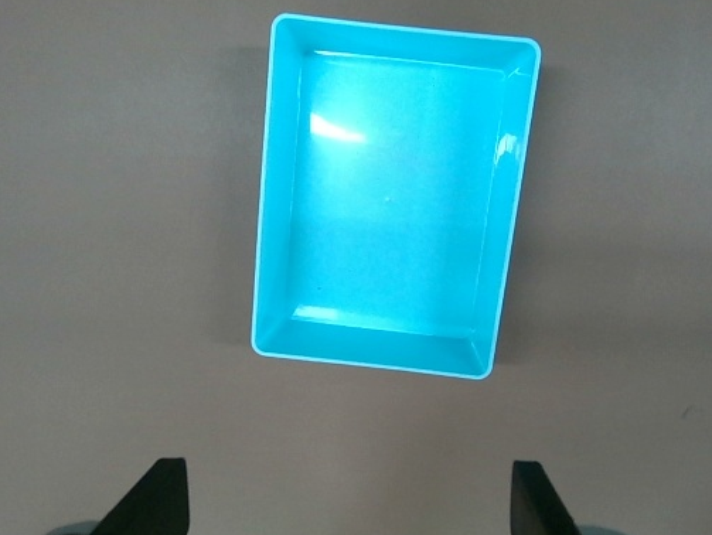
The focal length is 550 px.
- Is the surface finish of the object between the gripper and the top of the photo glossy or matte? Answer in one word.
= Glossy
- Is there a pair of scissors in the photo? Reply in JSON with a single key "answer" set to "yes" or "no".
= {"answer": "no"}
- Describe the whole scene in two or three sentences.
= An empty, bright blue rectangular tray sits slightly tilted on a plain grayish-brown surface, seen from above. Light reflects off its inside. The dark tips of a gripper's two fingers show at the bottom edge of the photo.
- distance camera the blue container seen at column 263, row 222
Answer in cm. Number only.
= 53.7
